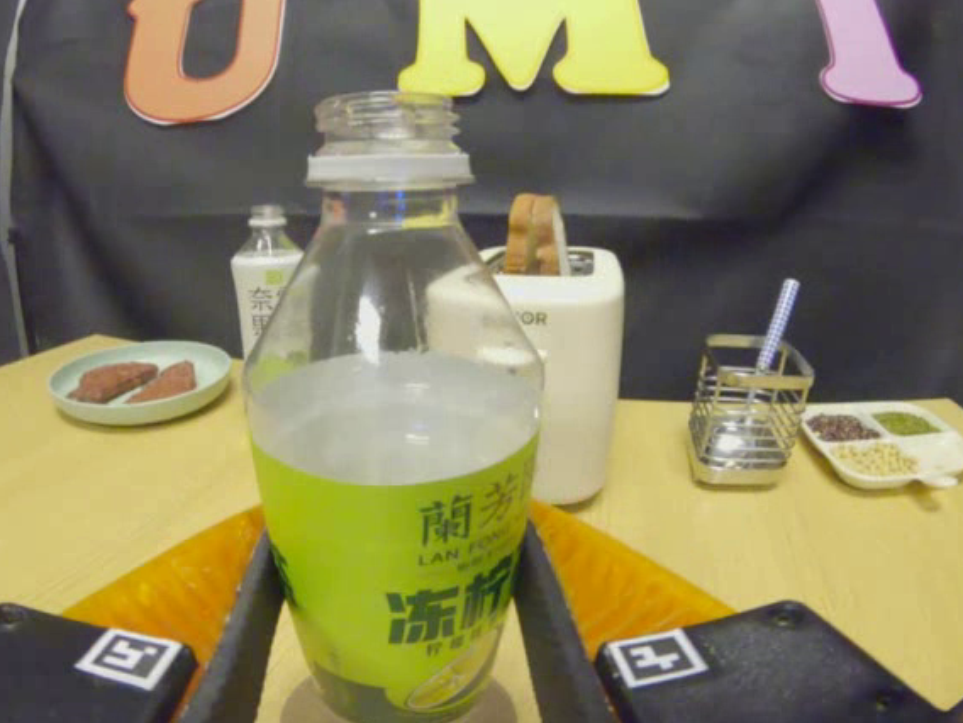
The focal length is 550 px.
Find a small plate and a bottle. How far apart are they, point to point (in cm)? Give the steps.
Small plate: at (158, 352), depth ≈ 63.2 cm
Bottle: at (392, 369), depth ≈ 9.7 cm
Gap in the image plane ≈ 31.2 cm
Depth gap = 63.2 - 9.7 = 53.5 cm
Total distance = √(gap in the image plane² + depth gap²) = √(31.2² + 53.5²) = 61.9 cm
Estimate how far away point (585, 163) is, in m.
0.575
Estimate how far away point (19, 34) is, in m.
0.742
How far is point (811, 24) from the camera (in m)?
0.445
